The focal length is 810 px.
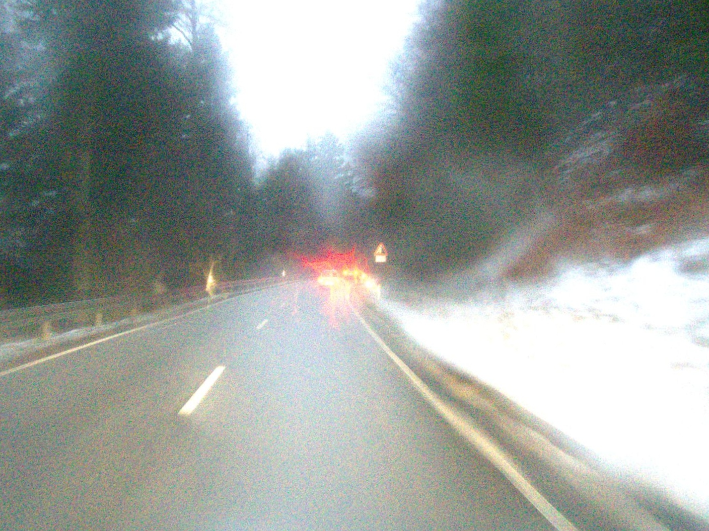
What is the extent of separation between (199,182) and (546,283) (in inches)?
1353

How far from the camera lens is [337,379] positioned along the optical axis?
1118 centimetres

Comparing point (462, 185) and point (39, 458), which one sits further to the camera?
point (462, 185)

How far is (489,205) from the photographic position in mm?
28404

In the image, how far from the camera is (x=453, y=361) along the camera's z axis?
1289 cm

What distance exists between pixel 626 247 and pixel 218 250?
51288mm

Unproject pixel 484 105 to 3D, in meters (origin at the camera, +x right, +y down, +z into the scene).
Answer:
(4.13, -4.86, 26.18)

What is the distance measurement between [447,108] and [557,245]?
14408 mm

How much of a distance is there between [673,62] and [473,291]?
26.7 ft

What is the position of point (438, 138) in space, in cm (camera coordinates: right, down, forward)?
(341, -494, 3324)

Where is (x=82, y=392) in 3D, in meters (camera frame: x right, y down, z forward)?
(-3.30, 1.47, 9.73)

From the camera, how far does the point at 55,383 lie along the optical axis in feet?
33.7

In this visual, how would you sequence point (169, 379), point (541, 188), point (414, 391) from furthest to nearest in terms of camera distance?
point (541, 188), point (169, 379), point (414, 391)

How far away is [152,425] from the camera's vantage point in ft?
25.8

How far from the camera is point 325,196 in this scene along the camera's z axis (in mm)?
45509

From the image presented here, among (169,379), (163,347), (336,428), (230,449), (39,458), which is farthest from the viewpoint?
(163,347)

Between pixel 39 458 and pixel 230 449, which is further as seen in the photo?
pixel 230 449

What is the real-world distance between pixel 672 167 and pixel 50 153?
16744mm

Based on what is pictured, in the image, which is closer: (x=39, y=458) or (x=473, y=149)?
(x=39, y=458)

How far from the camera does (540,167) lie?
27.3m

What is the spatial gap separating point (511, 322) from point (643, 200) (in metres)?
3.31

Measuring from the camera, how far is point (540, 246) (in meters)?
18.0

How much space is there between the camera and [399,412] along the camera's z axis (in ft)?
28.6
